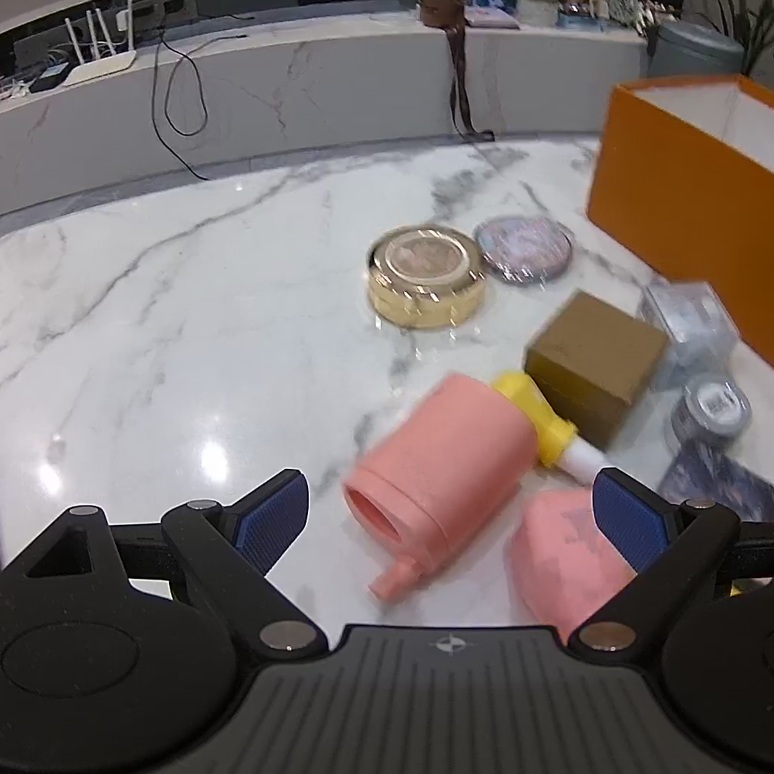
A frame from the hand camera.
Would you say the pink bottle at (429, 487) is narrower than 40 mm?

no

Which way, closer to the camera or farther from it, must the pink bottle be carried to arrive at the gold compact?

farther

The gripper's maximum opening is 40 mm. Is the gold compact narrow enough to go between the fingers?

no

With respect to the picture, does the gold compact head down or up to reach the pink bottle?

down

